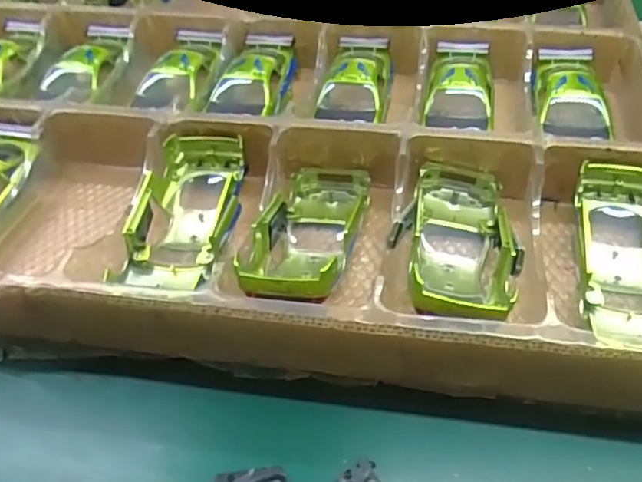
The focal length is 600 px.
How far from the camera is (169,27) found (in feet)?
1.707

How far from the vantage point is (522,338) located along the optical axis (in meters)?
0.259

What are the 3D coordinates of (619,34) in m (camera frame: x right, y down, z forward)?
(0.228, -0.158, 0.442)

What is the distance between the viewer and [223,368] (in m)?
0.312

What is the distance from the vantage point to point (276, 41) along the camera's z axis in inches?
19.66

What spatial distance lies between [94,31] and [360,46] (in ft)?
0.772

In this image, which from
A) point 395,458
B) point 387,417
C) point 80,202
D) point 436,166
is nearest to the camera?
point 395,458

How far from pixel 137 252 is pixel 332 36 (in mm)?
248

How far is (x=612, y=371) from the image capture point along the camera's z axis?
0.254 metres

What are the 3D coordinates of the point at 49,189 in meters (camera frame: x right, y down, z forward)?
(-0.186, -0.036, 0.424)

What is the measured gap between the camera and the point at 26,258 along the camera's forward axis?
384mm

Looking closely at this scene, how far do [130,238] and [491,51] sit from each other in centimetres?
30.8

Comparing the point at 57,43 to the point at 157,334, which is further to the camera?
the point at 57,43

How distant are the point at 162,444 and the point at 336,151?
0.669 feet

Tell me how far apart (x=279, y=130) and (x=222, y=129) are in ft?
0.144

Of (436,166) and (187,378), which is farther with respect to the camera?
(436,166)

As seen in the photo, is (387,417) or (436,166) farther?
(436,166)

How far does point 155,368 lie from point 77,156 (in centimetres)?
18.4

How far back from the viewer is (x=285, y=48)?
0.497 meters

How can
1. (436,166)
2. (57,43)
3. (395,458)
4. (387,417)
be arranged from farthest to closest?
(57,43) → (436,166) → (387,417) → (395,458)

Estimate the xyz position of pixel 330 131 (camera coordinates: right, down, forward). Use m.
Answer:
(0.007, -0.070, 0.385)

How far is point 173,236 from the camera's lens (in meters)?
0.374

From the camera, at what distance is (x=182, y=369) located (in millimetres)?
324
